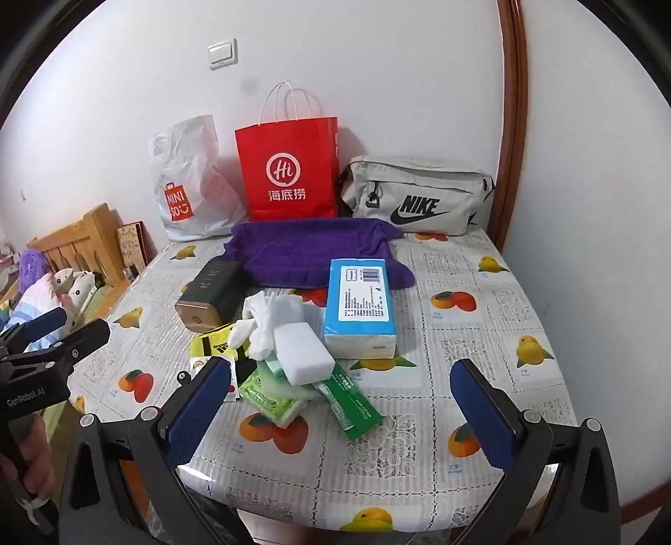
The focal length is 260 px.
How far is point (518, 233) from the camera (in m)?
0.61
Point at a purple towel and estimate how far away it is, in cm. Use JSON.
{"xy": [287, 252], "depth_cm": 55.1}
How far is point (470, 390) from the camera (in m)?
0.09
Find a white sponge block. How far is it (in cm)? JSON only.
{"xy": [306, 360], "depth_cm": 27.5}
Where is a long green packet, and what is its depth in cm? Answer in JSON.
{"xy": [355, 413], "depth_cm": 26.2}
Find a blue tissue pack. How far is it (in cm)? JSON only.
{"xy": [360, 330], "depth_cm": 30.9}
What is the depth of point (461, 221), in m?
0.58
